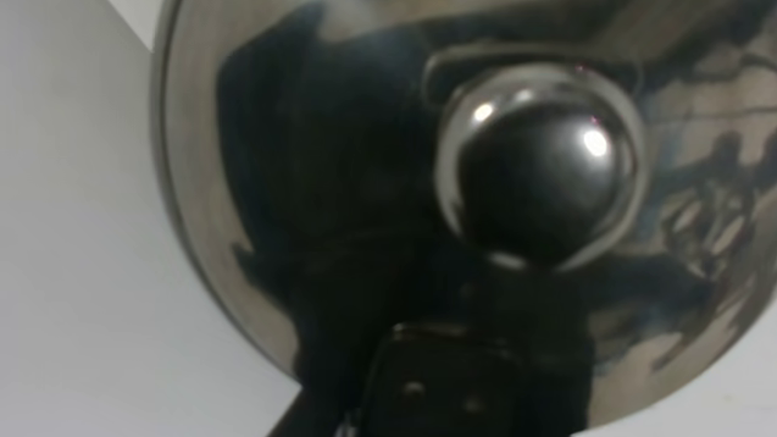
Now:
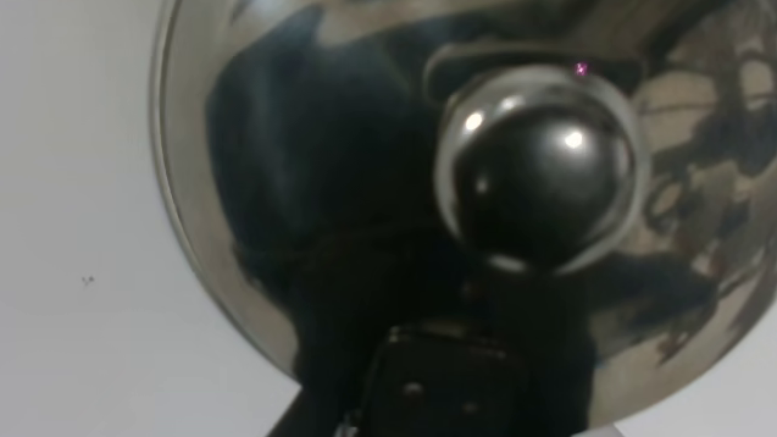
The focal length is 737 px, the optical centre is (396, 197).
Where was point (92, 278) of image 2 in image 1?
out of view
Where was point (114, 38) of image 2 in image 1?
out of view
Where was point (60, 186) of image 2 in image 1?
out of view
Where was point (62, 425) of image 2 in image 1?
out of view
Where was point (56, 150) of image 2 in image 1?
out of view
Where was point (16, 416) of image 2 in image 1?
out of view
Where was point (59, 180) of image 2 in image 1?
out of view
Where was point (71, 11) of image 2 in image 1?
out of view
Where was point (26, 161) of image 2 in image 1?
out of view
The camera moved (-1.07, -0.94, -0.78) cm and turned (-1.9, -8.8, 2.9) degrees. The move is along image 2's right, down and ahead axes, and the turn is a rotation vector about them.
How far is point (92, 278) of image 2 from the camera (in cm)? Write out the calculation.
In image 1: out of view, so can't triangulate
Estimated depth ≈ 33.7 cm
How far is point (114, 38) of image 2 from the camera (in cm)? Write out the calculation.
In image 1: out of view, so can't triangulate
Estimated depth ≈ 34.0 cm
